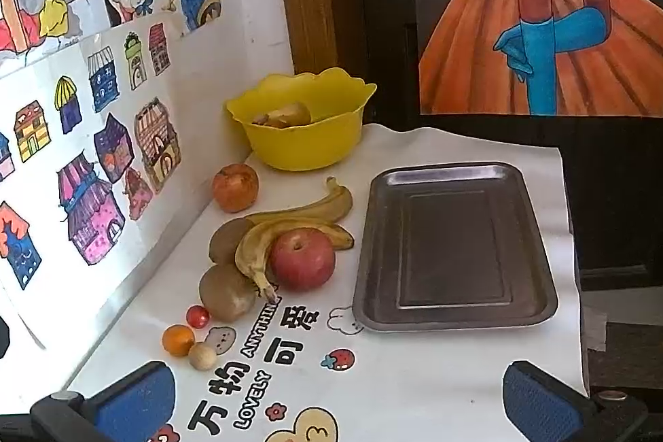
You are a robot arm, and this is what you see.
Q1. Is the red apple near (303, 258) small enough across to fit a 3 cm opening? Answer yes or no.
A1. no

